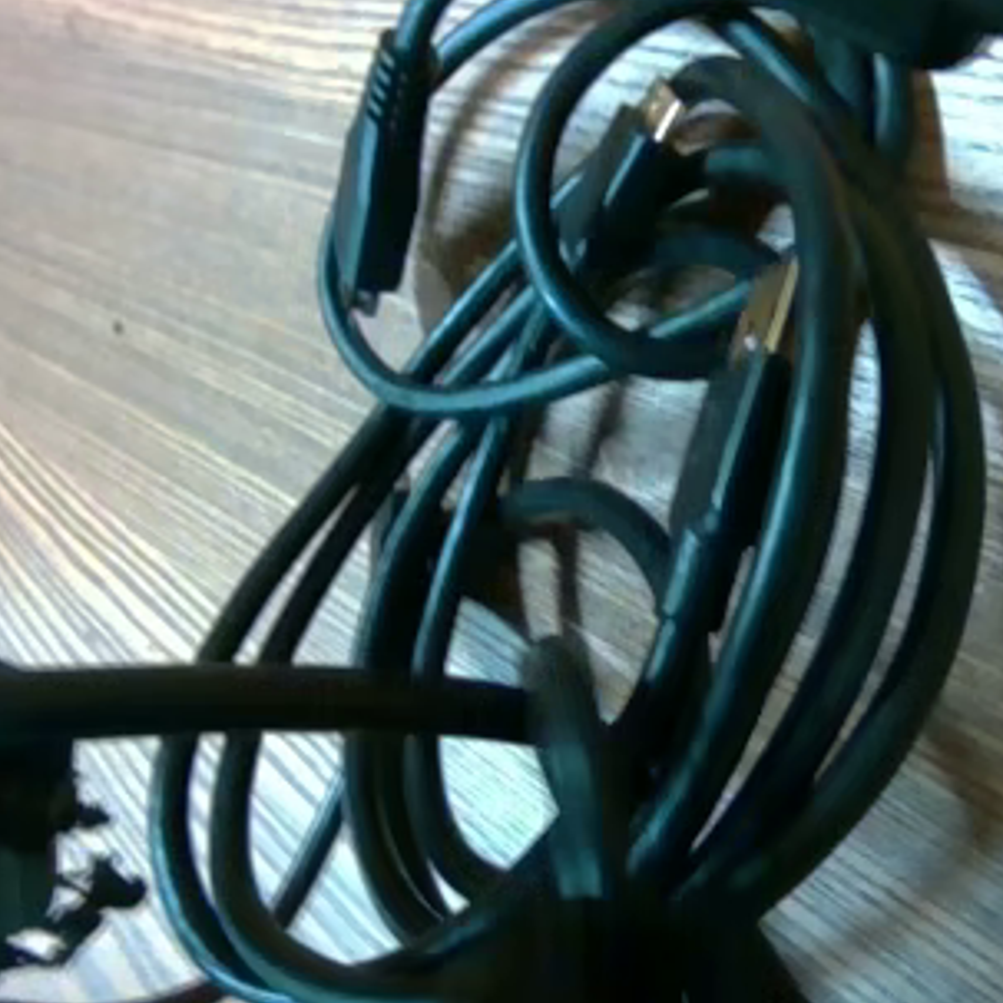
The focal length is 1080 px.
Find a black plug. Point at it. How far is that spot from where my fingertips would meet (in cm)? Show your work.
Where the fingertips would meet: at (642, 934), depth ≈ 9.5 cm
Black plug: at (385, 134), depth ≈ 17.5 cm
Ahead = object depth - fingertip depth = 17.5 - 9.5 = 8.0 cm
Right of the fingertips ≈ -4.2 cm
Down from the fingertips ≈ -10.1 cm
Total distance = √(ahead² + right² + down²) = √(8.0² + (-4.2)² + (-10.1)²) = 13.6 cm
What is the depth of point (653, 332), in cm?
14.9
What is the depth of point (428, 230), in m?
0.205
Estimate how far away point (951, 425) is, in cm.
10.9
